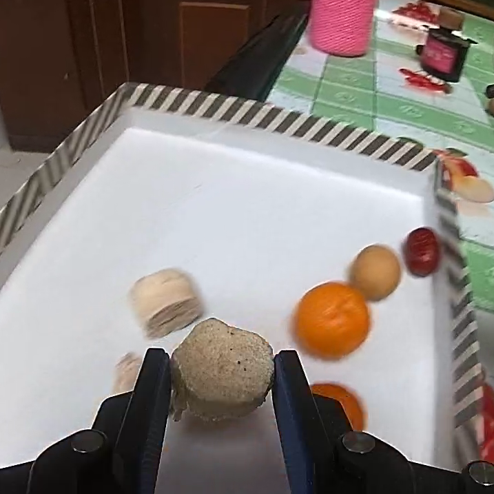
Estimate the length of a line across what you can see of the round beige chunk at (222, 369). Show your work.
True size ~ 2.9 cm
Endpoints: (222, 322), (222, 420)
Size in the image = 420 - 322 = 98 px
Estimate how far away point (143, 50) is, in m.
1.361
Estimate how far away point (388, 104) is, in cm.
38.2
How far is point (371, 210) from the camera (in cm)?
25.9
